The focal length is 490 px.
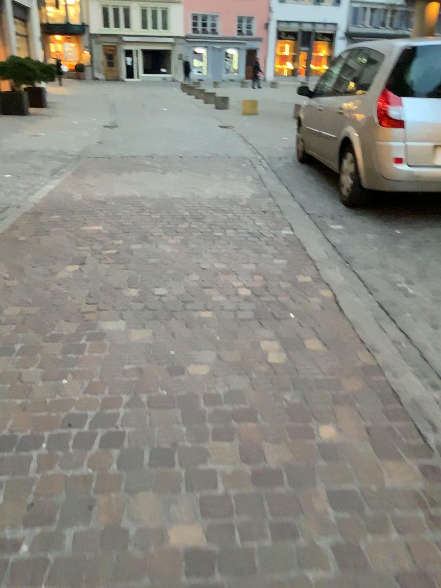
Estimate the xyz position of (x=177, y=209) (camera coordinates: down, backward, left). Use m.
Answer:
(-0.78, -4.82, 0.42)

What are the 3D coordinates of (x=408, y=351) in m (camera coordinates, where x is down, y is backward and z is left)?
(0.33, -2.50, -0.97)

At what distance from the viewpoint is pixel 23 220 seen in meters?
4.62

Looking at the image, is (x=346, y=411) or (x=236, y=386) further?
(x=236, y=386)

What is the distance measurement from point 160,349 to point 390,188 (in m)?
3.01

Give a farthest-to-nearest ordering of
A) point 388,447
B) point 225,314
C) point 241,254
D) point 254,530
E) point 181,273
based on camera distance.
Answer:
1. point 241,254
2. point 181,273
3. point 225,314
4. point 388,447
5. point 254,530

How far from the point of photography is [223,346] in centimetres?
246

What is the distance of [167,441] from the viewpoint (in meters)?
1.81

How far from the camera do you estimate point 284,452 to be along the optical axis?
1771 millimetres

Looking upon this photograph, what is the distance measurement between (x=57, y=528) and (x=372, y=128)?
13.7 feet

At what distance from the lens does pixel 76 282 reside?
3.16m

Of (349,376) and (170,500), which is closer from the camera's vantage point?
(170,500)

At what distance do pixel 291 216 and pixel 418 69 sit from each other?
166 centimetres

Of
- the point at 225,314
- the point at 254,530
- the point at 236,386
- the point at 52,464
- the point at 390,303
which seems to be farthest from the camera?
the point at 390,303

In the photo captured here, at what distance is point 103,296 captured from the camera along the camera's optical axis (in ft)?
9.69

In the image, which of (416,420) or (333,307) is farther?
(333,307)

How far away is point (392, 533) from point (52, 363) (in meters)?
1.59

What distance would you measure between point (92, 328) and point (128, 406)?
722 millimetres

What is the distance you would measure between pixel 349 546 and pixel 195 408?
2.59 ft

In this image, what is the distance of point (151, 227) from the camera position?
427cm

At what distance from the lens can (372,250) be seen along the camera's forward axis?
3.88 m

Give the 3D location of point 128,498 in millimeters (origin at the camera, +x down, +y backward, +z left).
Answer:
(676, -1556, 292)

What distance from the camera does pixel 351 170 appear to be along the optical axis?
16.0 ft
